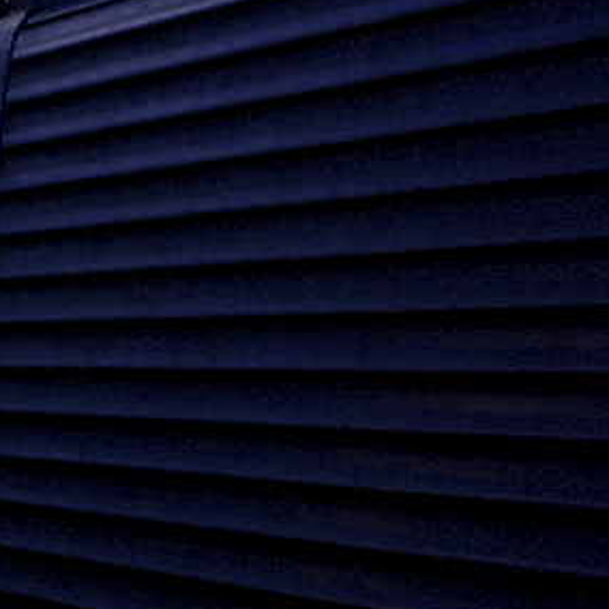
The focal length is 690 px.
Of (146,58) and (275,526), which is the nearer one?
(275,526)

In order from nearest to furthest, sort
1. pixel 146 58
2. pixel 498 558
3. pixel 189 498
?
pixel 498 558
pixel 189 498
pixel 146 58

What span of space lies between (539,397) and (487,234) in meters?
0.37

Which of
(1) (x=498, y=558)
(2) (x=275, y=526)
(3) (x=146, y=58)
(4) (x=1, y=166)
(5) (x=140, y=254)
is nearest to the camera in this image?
(1) (x=498, y=558)

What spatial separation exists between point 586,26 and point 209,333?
1.07 meters

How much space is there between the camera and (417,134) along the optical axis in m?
1.68

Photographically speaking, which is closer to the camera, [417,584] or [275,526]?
[417,584]

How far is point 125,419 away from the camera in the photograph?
1.87 meters

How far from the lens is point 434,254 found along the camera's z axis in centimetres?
159

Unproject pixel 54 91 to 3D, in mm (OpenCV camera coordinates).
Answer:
(-747, -607, 2235)

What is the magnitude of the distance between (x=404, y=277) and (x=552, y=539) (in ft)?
2.16

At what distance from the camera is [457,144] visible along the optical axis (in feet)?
5.34

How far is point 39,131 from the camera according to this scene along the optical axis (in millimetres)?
2231

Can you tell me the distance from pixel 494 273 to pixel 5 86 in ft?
5.43

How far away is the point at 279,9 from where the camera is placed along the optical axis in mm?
1924

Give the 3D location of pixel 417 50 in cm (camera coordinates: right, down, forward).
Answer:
(26, -55, 173)

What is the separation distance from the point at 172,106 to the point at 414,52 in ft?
2.22

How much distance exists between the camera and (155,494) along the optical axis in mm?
1772

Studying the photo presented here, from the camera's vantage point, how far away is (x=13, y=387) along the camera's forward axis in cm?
208

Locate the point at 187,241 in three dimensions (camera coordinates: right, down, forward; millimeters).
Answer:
(-310, -150, 1901)

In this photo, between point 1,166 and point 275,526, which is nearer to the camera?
point 275,526

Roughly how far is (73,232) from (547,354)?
138 cm

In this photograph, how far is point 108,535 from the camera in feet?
5.94
